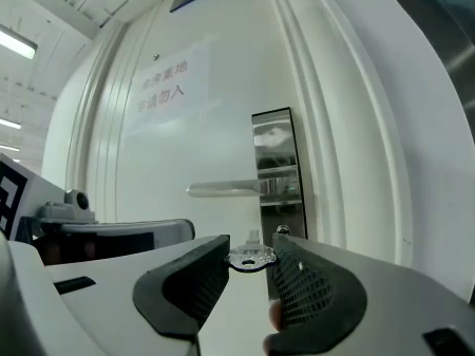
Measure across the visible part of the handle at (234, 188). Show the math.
Actual size ≈ 15.8 cm
Edges: (187, 192), (297, 184)
Size in the image = √((297 − 187)² + (192 − 184)²) = 110 px
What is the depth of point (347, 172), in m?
0.177
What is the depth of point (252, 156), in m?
0.265
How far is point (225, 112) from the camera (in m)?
0.300
